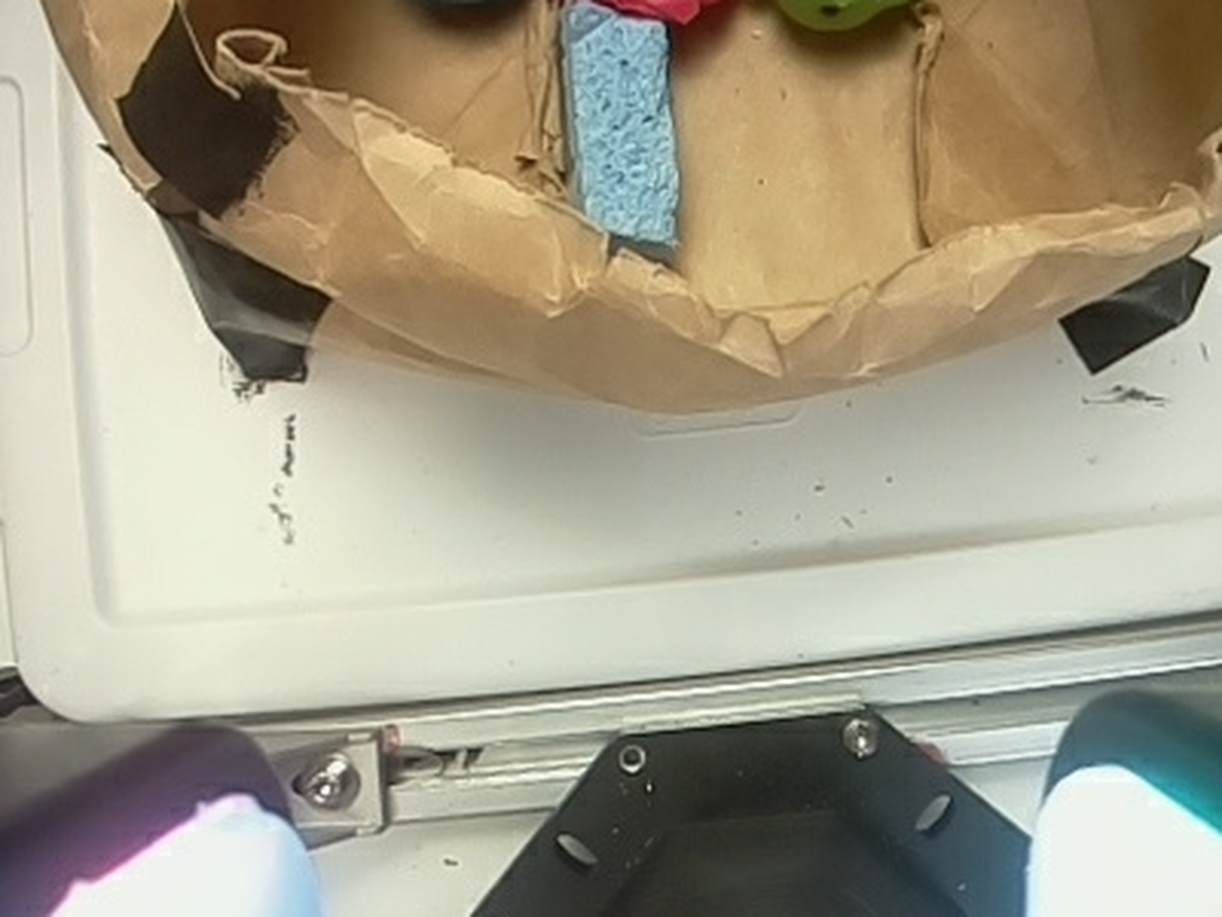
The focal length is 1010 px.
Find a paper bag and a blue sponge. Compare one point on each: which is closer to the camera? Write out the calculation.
Paper bag: at (624, 313), depth ≈ 15.9 cm
Blue sponge: at (618, 117), depth ≈ 26.8 cm
Comparison: 15.9 < 26.8
Answer: paper bag
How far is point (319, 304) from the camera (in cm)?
19.8
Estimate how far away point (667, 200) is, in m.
0.27
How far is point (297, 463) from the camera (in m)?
0.29
